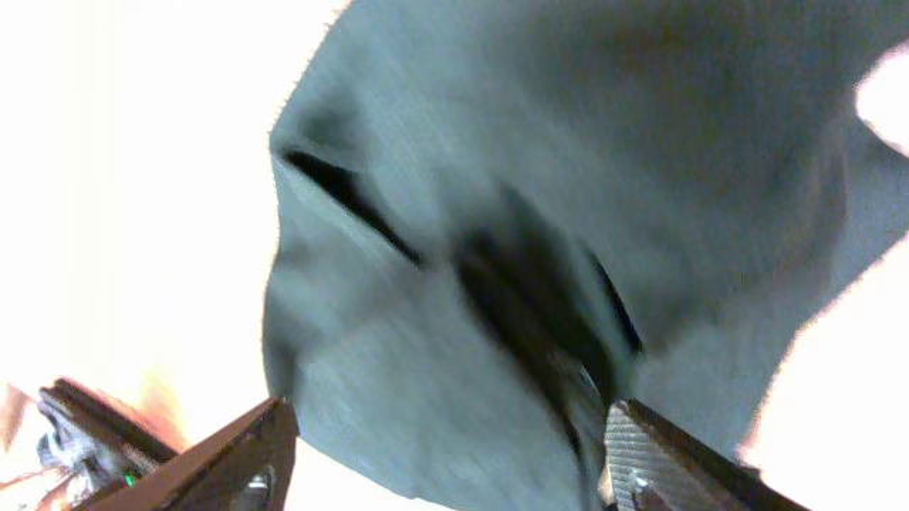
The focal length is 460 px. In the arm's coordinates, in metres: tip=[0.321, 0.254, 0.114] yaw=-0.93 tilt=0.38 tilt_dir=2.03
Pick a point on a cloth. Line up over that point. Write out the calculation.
Cloth: pixel (560, 162)
Where the gripper would land: (546, 254)
Error right in the picture ≈ 0.003 m
Error up in the picture ≈ 0.038 m
Picture right, in the arm's axes = (cos(yaw), sin(yaw)) = (cos(-0.93), sin(-0.93)) = (0.598, -0.802)
Picture up, in the arm's axes = (-sin(yaw), cos(yaw)) = (0.802, 0.598)
Move = error right · picture right + error up · picture up = 0.003 · (0.598, -0.802) + 0.038 · (0.802, 0.598) = (0.032, 0.020) m
Target = tip + move = (0.321, 0.254) + (0.032, 0.020) = (0.353, 0.274) m
Distance to move = √(0.032² + 0.020²) = 0.038 m
Lined up before moving (within 0.02 m)? 0.038 ≥ 0.02, so no
